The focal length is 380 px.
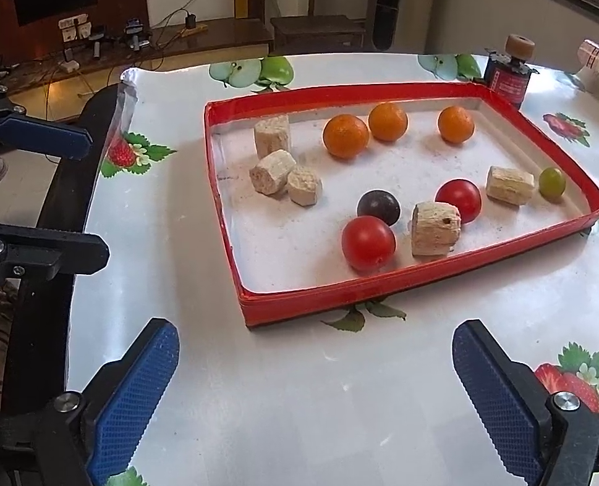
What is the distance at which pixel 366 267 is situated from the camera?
21.5 centimetres

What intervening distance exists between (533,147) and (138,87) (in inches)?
16.15

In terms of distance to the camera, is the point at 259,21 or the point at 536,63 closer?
the point at 536,63

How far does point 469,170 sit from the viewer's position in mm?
297

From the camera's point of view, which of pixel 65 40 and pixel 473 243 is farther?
pixel 65 40

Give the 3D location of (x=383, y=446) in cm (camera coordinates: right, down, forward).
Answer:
(3.9, 9.7, 15.9)

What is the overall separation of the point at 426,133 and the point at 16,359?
37.2 centimetres

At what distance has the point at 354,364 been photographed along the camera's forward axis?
18.9cm

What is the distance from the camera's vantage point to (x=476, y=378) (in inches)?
3.70

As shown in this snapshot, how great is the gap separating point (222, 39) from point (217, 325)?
1827 mm

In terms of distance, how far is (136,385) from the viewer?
0.09m

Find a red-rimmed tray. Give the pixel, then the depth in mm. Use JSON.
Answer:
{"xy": [403, 284], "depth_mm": 206}

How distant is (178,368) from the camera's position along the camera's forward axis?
0.18 m

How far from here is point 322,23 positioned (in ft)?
4.93

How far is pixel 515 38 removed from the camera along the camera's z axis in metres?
0.34

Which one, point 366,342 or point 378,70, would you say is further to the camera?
point 378,70

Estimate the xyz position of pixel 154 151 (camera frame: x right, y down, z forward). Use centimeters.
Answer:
(-12.5, -7.7, 30.3)

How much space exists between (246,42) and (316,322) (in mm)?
1773
